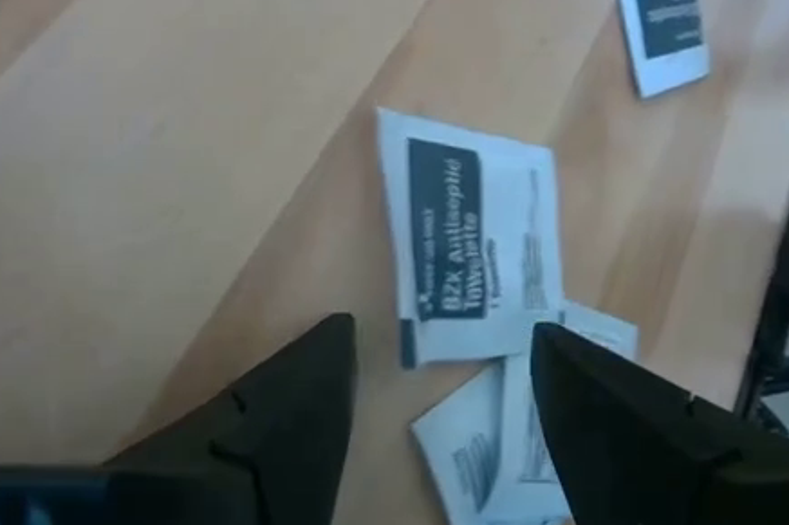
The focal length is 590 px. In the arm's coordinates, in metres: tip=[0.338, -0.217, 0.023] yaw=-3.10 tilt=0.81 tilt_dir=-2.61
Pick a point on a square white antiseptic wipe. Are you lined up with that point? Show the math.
Square white antiseptic wipe: pixel (472, 248)
Where the gripper would land, going straight down: (407, 340)
Gap right in the image ≈ 0.018 m
Gap up in the image ≈ 0.018 m
Image right, in the arm's axes = (cos(yaw), sin(yaw)) = (cos(-3.10), sin(-3.10)) = (-0.999, -0.042)
Image up, in the arm's axes = (-sin(yaw), cos(yaw)) = (0.042, -0.999)
Move = gap right × image right + gap up × image up = 0.018 × (-0.999, -0.042) + 0.018 × (0.042, -0.999) = (-0.017, -0.019) m
Target = tip + move = (0.338, -0.217) + (-0.017, -0.019) = (0.321, -0.236) m
Length of the move = √((-0.017)² + (-0.019)²) = 0.025 m
Lined up (within 0.02 m)? 0.025 ≥ 0.02, so no
